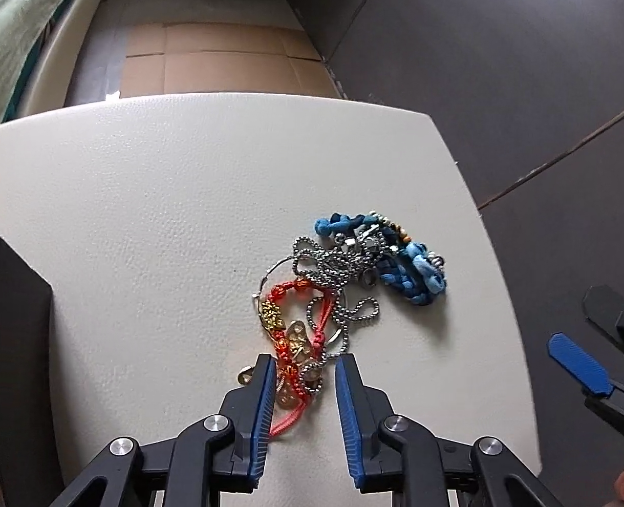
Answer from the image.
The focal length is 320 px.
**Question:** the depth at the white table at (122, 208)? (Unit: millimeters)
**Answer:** Approximately 142 millimeters.

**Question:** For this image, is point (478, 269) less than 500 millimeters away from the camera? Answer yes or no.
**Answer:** Yes.

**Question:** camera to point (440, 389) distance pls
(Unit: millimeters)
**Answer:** Approximately 175 millimeters.

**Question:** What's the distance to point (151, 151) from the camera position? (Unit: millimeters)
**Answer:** Approximately 160 millimeters.

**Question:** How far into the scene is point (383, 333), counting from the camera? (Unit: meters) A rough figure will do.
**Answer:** Approximately 0.17 meters.

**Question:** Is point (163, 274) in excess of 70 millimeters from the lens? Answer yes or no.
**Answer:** Yes.

